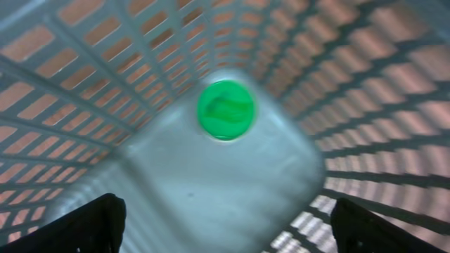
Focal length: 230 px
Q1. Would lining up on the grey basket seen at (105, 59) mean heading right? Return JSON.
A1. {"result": false}

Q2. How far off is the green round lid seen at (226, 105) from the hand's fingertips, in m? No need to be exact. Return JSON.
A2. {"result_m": 0.18}

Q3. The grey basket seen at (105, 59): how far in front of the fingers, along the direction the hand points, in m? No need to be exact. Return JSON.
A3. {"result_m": 0.12}

